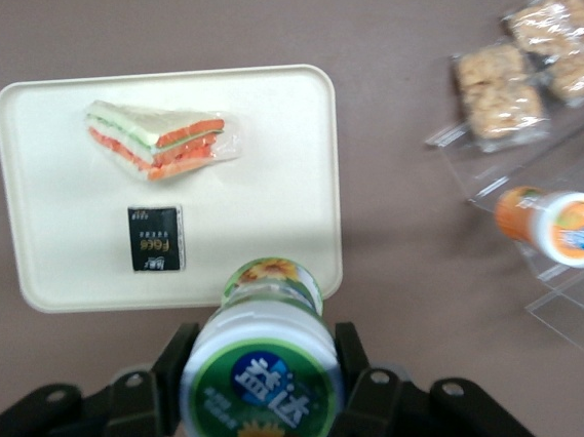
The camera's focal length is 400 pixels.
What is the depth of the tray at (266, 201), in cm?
47.0
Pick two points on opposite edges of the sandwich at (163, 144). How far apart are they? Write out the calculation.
Physical size ≈ 12.1 cm
Edges: (92, 136), (212, 150)
Apparent size = sqrt((212 - 92)^2 + (150 - 136)^2) = 121 px
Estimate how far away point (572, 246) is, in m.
0.28
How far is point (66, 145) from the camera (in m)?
0.45
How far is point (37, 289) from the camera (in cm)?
47.6
